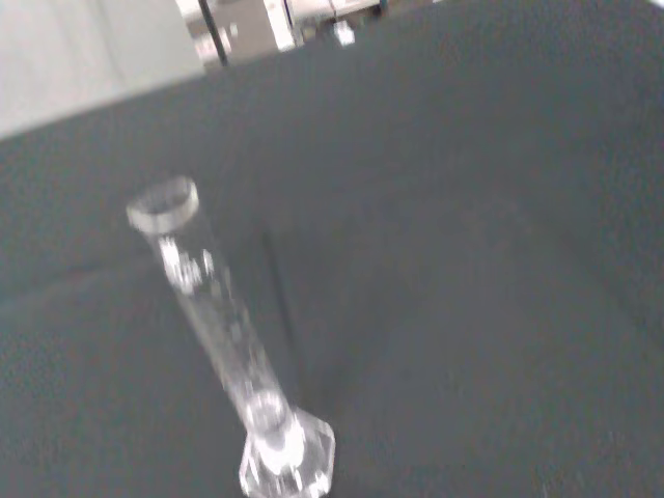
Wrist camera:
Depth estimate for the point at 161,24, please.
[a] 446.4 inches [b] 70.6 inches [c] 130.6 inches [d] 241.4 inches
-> b
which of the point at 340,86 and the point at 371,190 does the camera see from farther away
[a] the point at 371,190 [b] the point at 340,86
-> b
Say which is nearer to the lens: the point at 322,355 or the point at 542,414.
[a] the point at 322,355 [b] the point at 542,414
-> b
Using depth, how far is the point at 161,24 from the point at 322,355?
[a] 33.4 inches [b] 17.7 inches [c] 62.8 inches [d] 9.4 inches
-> c
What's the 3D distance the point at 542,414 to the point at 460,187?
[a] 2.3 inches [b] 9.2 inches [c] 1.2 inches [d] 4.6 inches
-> b
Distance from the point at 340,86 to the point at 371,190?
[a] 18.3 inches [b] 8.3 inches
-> b
